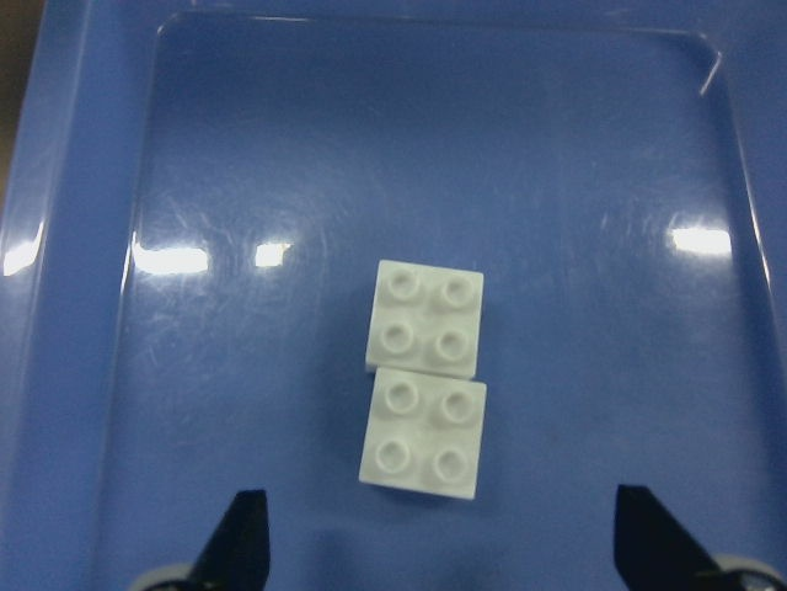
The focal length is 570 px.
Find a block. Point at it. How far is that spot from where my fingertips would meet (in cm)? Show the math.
Where the fingertips would meet: pixel (439, 505), depth ≈ 16.0 cm
Block: pixel (422, 443), depth ≈ 15.8 cm
Forward = object depth - fingertip depth = 15.8 - 16.0 = -0.2 cm
Right of the fingertips ≈ -0.5 cm
Down from the fingertips ≈ -1.8 cm
Straight-line distance = sqrt(forward^2 + right^2 + down^2) = sqrt((-0.2)^2 + (-0.5)^2 + (-1.8)^2) = 1.9 cm
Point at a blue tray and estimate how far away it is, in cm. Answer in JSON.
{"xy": [581, 153], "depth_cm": 20.7}
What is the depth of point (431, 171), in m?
0.201
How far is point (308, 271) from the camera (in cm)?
18.8
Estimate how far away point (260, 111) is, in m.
0.204
